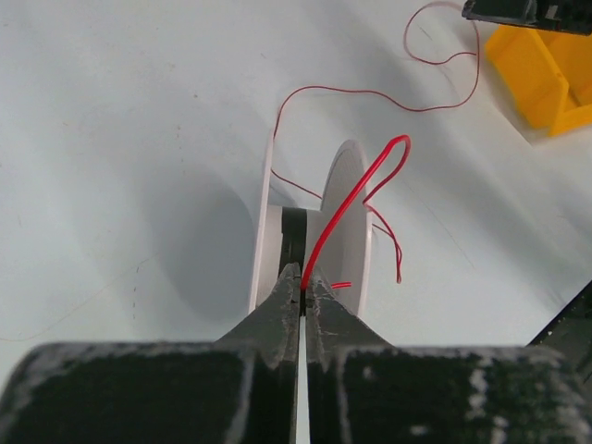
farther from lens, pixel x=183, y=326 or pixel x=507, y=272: Pixel x=507, y=272
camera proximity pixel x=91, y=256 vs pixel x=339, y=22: Pixel x=91, y=256
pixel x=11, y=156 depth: 43.0 cm
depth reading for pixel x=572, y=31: 31.3 cm
